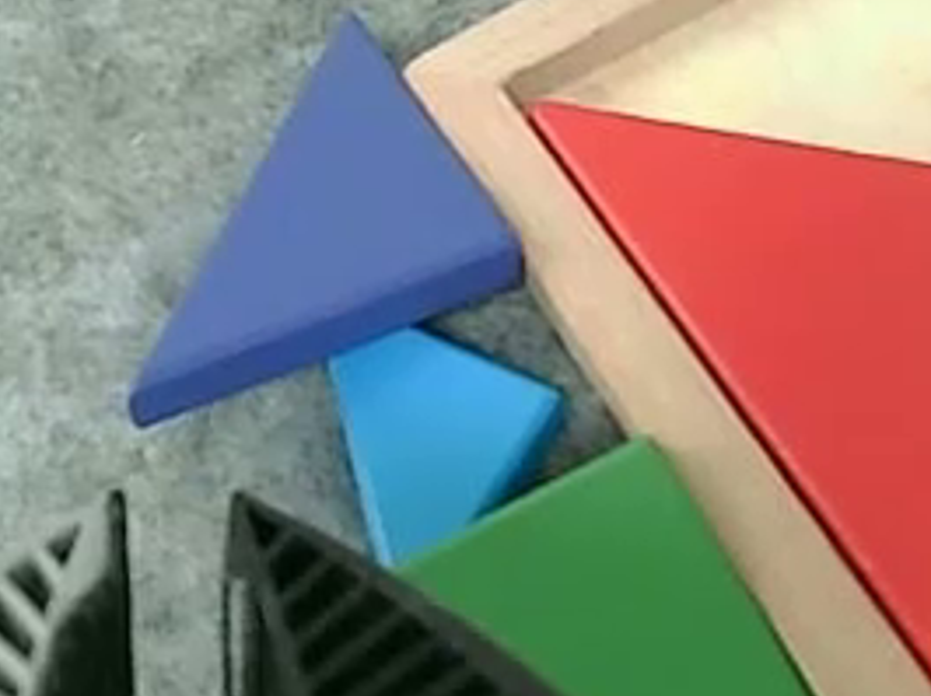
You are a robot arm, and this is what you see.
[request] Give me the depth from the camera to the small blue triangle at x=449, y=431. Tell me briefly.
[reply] It's about 179 millimeters away.
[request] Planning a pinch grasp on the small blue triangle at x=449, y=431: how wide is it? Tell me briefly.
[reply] Something like 25 millimeters.
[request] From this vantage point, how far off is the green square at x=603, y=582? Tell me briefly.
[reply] Around 163 millimeters.
